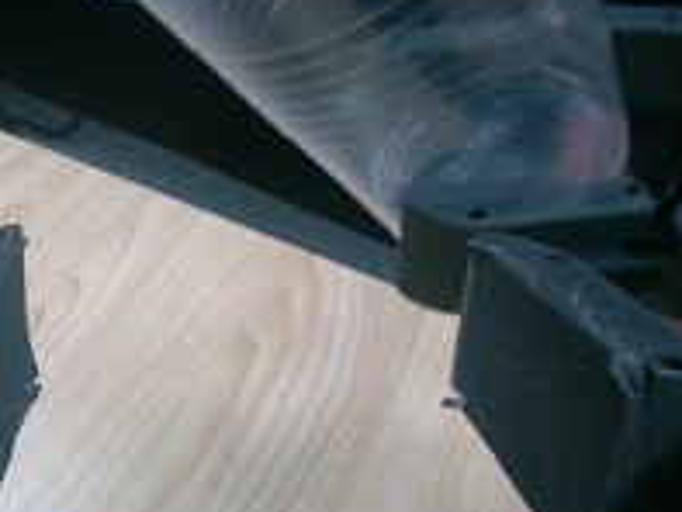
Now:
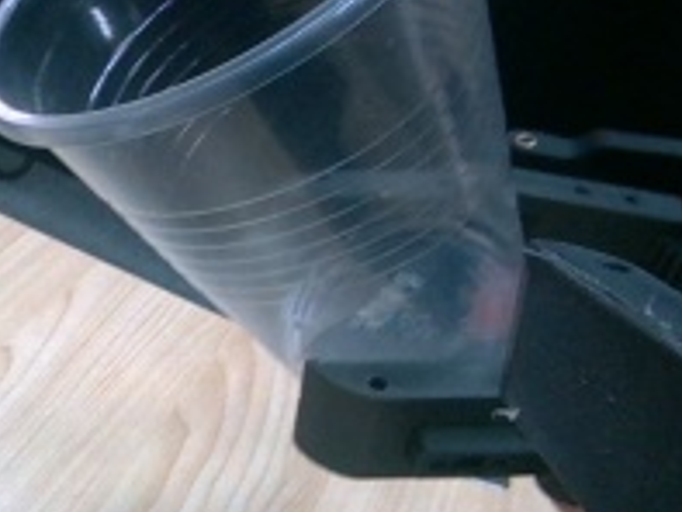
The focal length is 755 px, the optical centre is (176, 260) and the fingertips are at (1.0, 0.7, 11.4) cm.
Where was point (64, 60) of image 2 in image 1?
out of view
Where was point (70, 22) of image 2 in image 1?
out of view
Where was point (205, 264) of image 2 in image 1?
[293, 107]
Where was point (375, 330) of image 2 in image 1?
[468, 166]
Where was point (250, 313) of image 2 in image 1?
[339, 155]
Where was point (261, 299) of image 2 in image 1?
[349, 140]
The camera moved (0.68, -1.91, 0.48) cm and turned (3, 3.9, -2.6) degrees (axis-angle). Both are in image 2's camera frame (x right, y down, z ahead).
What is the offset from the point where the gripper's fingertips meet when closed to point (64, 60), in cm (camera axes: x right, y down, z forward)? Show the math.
In image 1: out of view, so can't triangulate
Depth by eye ≈ 11.9 cm
Right of the camera = (x − centre x) × depth ÷ focal length = (64 − 176) × 11.9 ÷ 755 = -1.8 cm
Down from the camera = (y − centre y) × depth ÷ focal length = (60 − 260) × 11.9 ÷ 755 = -3.2 cm
From the fingertips = (right, down, depth) − fingertips = (-1.8, -3.2, 11.9) − (1.0, 0.7, 11.4) = (-2.8, -3.9, 0.5) cm
Between the fingers? no
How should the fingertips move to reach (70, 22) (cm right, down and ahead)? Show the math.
In image 1: out of view, so can't triangulate
Depth by eye ≈ 12.1 cm
Right of the camera = (x − centre x) × depth ÷ focal length = (70 − 176) × 12.1 ÷ 755 = -1.7 cm
Down from the camera = (y − centre y) × depth ÷ focal length = (22 − 260) × 12.1 ÷ 755 = -3.8 cm
From the fingertips = (right, down, depth) − fingertips = (-1.7, -3.8, 12.1) − (1.0, 0.7, 11.4) = (-2.7, -4.5, 0.7) cm
Between the fingers? no
